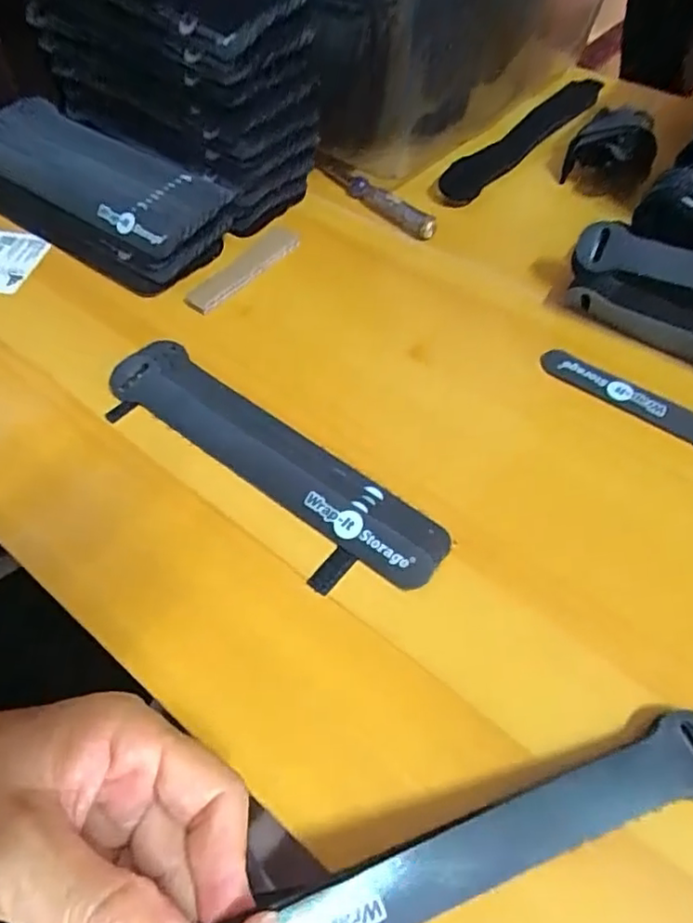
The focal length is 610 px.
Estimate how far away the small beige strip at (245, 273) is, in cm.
38.9
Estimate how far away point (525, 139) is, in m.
0.466
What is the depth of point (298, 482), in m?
0.294
